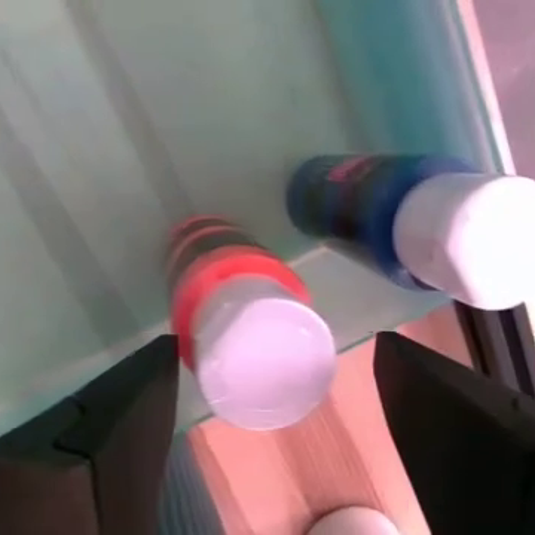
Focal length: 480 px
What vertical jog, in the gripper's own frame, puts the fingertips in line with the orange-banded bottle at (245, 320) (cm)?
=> Up 1.4 centimetres.
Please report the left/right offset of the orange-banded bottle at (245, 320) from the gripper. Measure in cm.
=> Left 0.9 centimetres.
